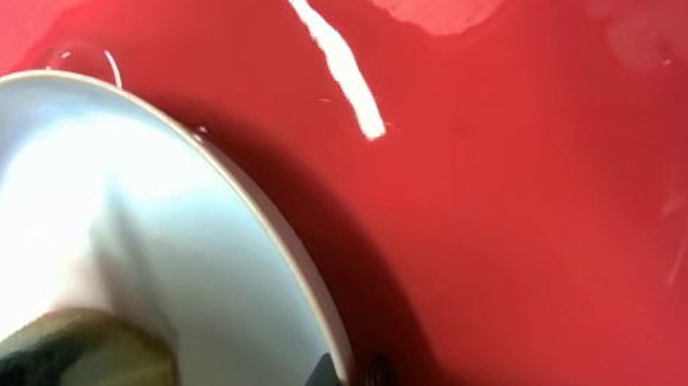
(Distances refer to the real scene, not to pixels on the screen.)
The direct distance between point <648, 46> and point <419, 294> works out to 6 centimetres.
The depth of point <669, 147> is 7 centimetres.
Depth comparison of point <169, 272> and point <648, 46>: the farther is point <169, 272>.
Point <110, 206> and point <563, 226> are 12 centimetres apart.
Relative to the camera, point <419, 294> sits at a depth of 9 centimetres.
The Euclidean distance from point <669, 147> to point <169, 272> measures 11 centimetres.
